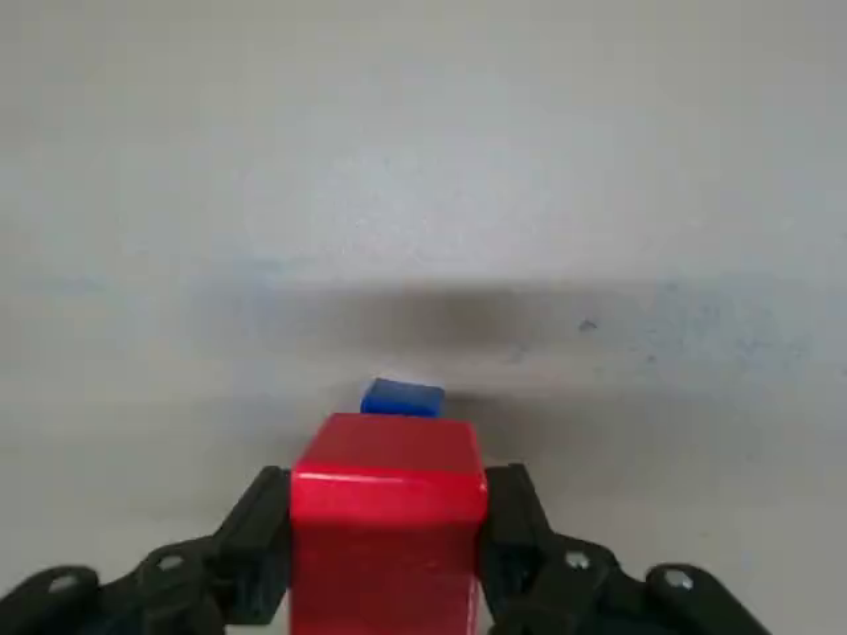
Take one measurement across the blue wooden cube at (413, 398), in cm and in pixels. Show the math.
True size ≈ 3.4 cm
Endpoints: (365, 395), (444, 401)
Size in the image = sqrt((444 - 365)^2 + (401 - 395)^2) = 79 px
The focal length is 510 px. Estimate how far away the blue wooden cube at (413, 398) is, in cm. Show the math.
Depth = focal length * true size / size in the image = 510 * 3.4 / 79 = 21.9 cm
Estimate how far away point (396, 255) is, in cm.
22.5
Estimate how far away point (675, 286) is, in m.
0.223
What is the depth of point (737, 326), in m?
0.224
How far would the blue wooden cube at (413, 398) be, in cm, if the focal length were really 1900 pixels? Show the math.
Depth = focal length * true size / size in the image = 1900 * 3.4 / 79 = 81.8 cm
